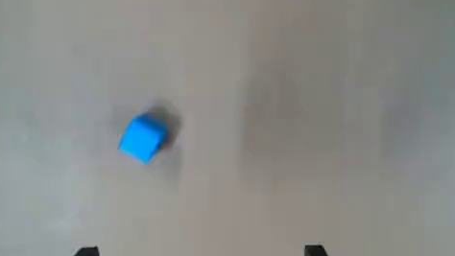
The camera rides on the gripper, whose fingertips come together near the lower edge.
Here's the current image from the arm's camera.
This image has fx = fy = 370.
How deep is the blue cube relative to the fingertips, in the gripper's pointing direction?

66 millimeters

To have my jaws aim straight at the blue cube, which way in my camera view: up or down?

Up

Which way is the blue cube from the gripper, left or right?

Left

